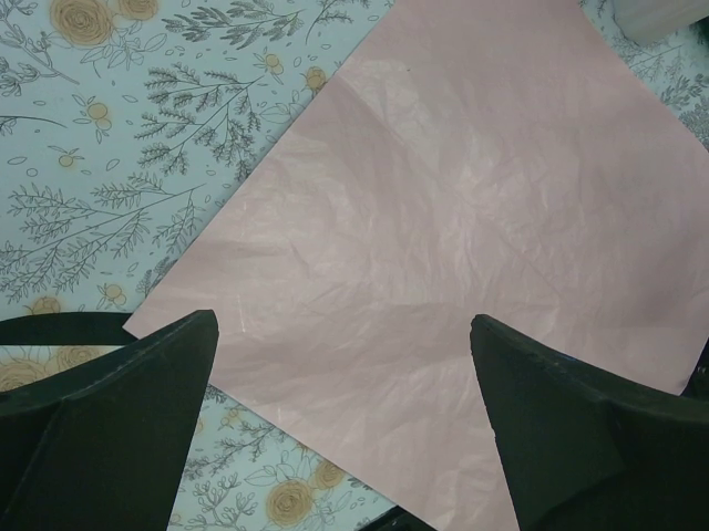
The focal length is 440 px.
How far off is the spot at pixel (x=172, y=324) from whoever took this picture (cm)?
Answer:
Approx. 12.6 cm.
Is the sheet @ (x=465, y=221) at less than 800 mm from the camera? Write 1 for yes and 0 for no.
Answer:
1
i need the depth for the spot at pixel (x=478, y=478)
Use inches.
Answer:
Approx. 16.7 in.
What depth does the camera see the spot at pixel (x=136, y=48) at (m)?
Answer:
Approx. 0.319 m.
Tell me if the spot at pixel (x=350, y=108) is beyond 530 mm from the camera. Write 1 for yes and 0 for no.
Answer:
0
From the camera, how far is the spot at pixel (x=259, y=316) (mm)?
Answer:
Approx. 344 mm.
